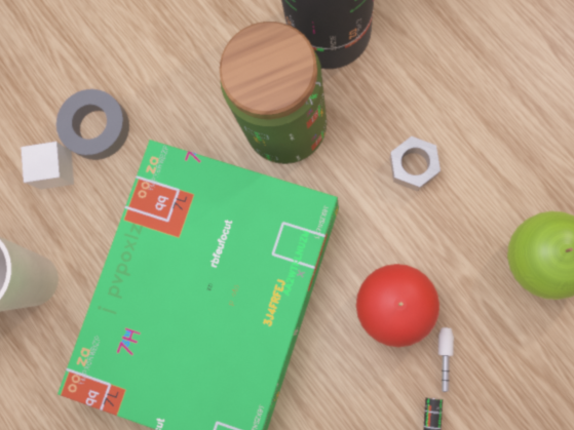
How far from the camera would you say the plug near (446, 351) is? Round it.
54 cm
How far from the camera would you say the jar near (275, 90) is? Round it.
45 cm
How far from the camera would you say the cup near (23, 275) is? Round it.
51 cm
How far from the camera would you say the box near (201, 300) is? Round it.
52 cm
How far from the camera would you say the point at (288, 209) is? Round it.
52 cm
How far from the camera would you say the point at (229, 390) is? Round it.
50 cm
